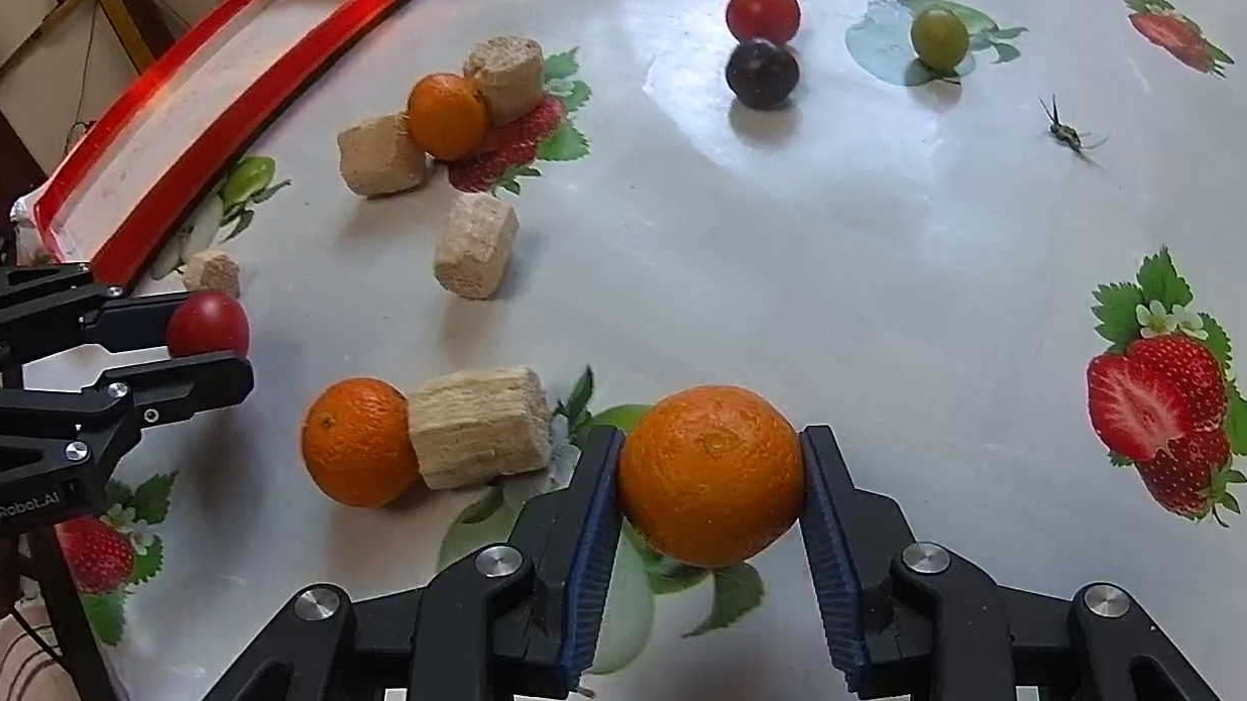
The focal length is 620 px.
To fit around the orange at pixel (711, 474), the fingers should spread 3 centimeters.
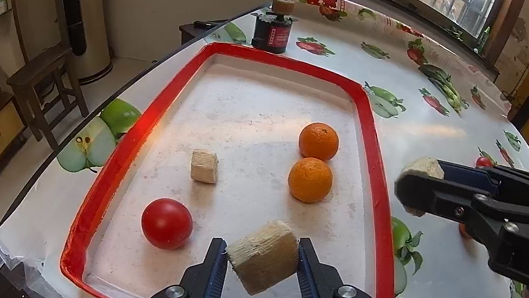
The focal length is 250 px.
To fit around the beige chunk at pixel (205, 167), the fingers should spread 2 centimeters.
